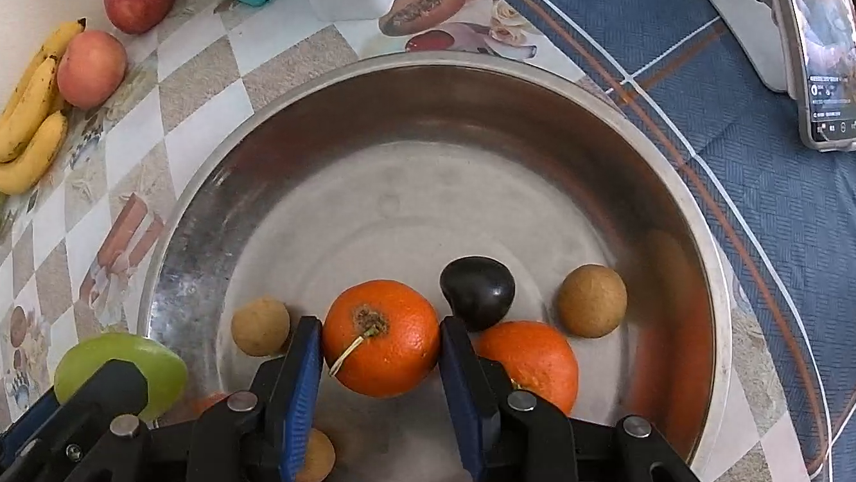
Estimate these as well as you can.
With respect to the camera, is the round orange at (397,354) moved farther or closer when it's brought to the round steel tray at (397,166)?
farther
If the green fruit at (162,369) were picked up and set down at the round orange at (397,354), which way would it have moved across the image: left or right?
right
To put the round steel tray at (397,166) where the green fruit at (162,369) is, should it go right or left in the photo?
left
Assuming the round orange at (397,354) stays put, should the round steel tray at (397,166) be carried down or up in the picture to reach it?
down
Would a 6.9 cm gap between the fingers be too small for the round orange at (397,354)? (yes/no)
no
